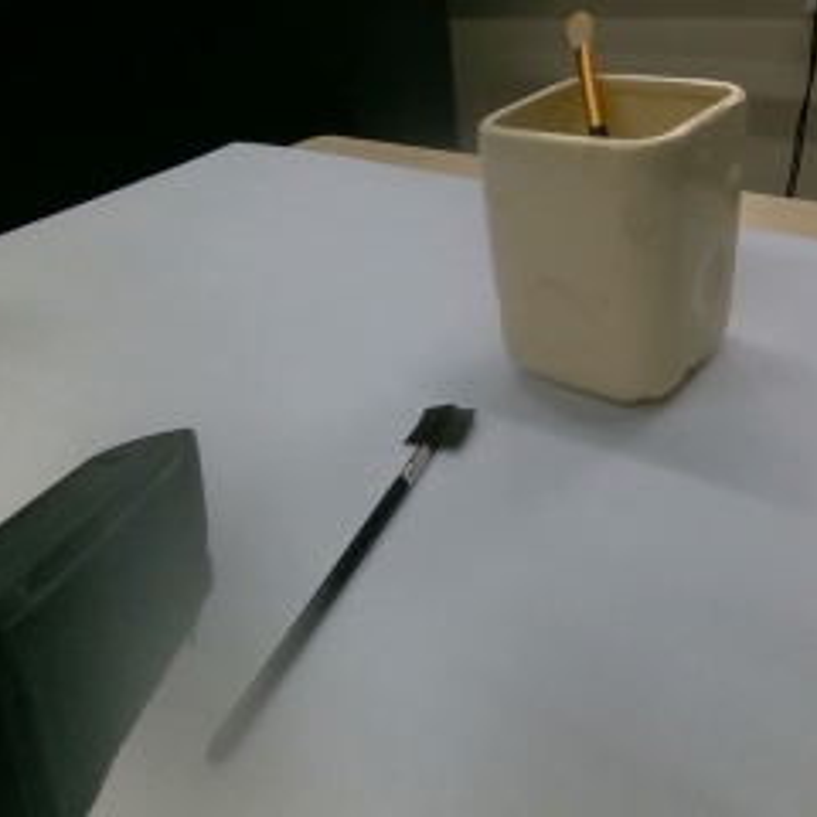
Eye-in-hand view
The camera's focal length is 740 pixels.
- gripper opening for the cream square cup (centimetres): 9.4
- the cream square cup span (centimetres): 13.6
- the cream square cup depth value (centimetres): 25.0
